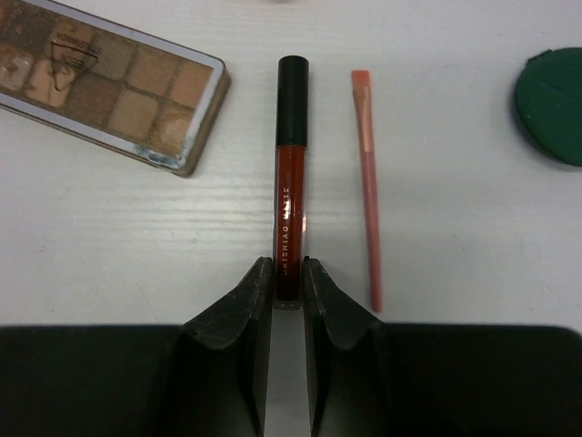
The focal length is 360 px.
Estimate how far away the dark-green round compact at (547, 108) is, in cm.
15.6
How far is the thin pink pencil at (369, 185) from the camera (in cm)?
15.5
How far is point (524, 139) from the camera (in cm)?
15.3
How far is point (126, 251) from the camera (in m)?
0.155
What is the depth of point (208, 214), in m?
0.155
